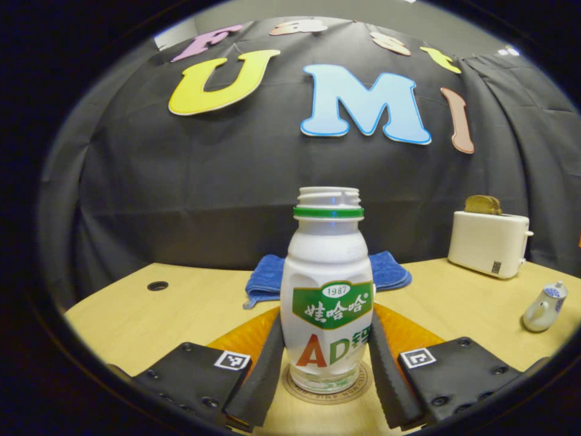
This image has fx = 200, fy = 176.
Taking the spot at pixel 339,341 as the reference, the spot at pixel 485,189 is farther away by 13.5 inches.
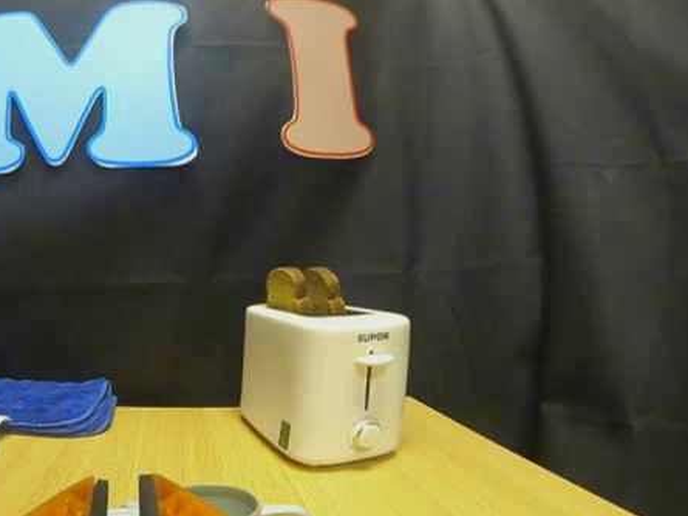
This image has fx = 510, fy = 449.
Taking the spot at pixel 370,354 as the reference, the spot at pixel 223,42 is farther away by 9.2 inches.
